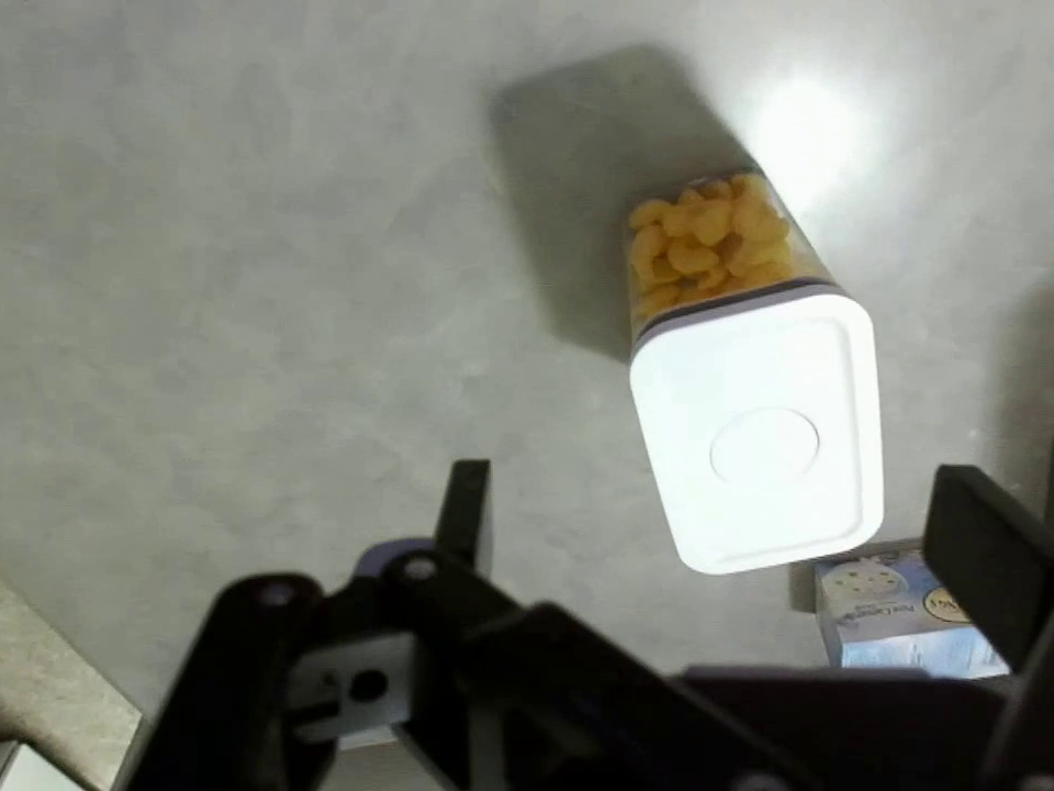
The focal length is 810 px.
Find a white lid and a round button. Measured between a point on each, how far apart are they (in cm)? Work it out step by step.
White lid: at (753, 369), depth ≈ 35.3 cm
Round button: at (767, 441), depth ≈ 37.8 cm
Offset across the image ≈ 3.5 cm
Depth offset = 37.8 - 35.3 = 2.5 cm
Distance = √(offset across the image² + depth offset²) = √(3.5² + 2.5²) = 4.3 cm
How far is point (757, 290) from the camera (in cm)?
34.6
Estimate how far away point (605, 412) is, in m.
0.575
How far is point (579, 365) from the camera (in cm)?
54.8
